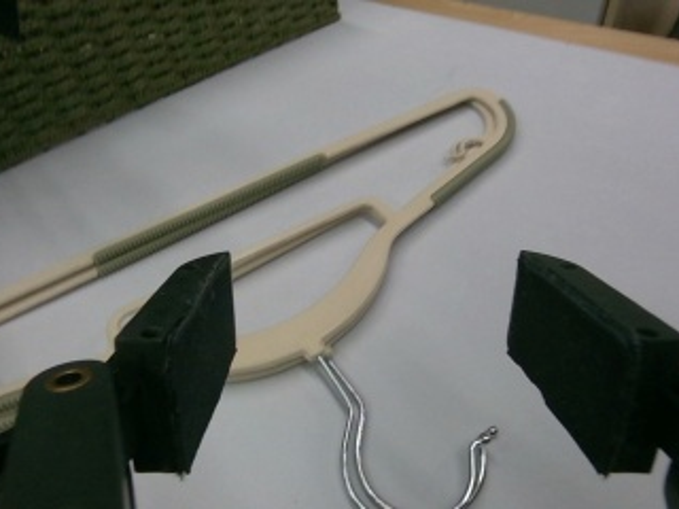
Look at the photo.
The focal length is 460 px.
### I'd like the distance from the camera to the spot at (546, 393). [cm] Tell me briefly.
Around 9.2 cm.

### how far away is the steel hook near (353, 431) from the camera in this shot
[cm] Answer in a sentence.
It's roughly 17.7 cm from the lens.

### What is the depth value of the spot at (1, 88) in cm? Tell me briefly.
32.4 cm, roughly.

